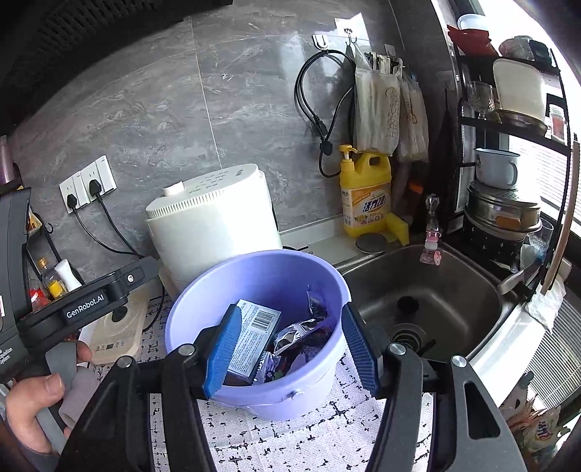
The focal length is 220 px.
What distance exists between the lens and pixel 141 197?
1.396ft

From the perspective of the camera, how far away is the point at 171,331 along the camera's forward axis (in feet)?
0.64

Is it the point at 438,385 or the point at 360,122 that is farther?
the point at 360,122

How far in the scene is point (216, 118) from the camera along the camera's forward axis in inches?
15.98

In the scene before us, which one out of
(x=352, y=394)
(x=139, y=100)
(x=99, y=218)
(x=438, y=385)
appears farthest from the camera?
(x=99, y=218)

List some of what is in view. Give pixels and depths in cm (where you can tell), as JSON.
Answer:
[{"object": "patterned mat", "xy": [290, 443]}, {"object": "sink", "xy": [417, 291], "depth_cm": 52.9}, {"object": "purple bucket", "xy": [276, 279], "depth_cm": 29.9}]

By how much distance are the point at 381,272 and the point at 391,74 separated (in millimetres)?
505

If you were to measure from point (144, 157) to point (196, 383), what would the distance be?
1.650ft

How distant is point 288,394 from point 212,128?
49.0cm

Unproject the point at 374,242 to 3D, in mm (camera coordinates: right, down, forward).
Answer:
(212, -17, 537)

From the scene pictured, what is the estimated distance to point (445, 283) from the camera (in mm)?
478

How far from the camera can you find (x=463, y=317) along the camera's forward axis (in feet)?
1.37

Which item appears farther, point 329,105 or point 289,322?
point 329,105

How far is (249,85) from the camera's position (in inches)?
15.32

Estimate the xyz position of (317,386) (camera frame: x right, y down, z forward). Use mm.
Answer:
(27, 139, 193)

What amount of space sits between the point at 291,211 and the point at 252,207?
27.6cm

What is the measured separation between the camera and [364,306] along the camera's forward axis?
21.12 inches

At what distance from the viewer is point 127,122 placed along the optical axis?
13.14 inches
